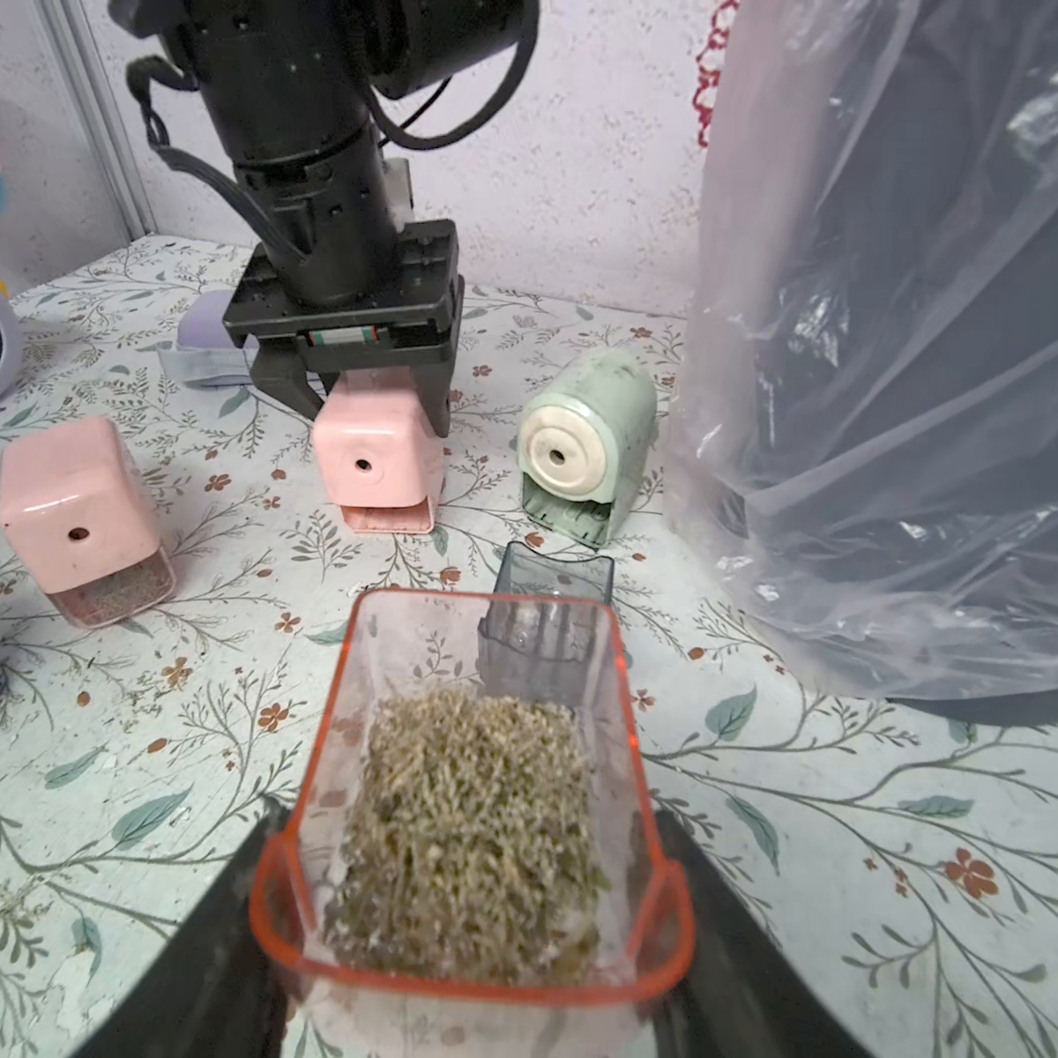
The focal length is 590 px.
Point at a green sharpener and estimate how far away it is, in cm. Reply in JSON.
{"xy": [591, 420], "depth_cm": 27.7}
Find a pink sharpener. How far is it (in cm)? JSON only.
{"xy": [73, 512], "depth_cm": 26.6}
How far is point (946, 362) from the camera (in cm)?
17.5
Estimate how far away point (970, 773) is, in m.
0.243
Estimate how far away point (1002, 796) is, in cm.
23.6
